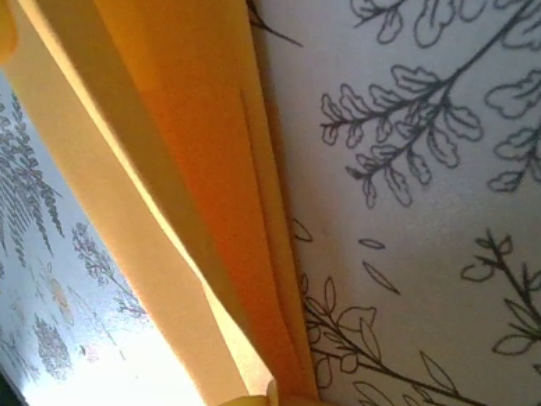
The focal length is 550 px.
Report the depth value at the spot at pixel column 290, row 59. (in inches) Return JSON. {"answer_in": 2.6}
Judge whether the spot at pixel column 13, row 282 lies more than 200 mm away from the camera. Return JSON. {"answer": true}
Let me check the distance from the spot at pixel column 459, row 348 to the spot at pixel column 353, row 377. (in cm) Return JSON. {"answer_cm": 2.1}
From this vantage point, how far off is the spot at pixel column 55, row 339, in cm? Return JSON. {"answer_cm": 21.5}
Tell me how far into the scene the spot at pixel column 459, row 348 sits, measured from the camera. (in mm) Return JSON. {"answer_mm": 61}
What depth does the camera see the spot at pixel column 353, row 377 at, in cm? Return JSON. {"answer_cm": 7.8}
